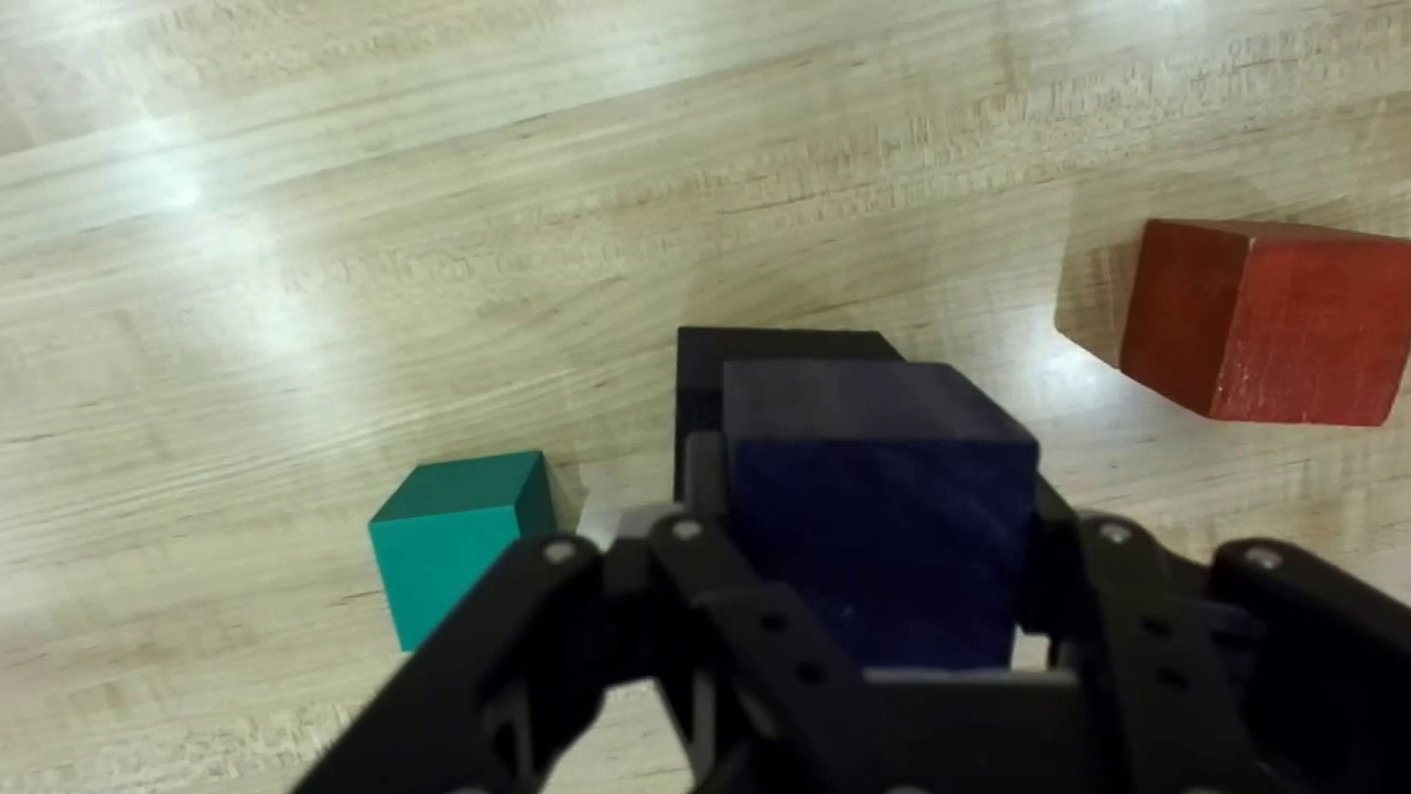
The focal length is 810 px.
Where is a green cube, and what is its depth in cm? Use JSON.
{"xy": [447, 553], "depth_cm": 23.8}
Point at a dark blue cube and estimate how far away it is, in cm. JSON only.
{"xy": [881, 553], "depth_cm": 13.6}
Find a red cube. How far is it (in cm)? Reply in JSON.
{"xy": [1306, 326], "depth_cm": 21.2}
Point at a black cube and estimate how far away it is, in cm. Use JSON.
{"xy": [772, 344], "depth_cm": 24.9}
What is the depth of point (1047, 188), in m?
0.252
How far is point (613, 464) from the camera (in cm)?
28.0
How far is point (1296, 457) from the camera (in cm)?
28.0
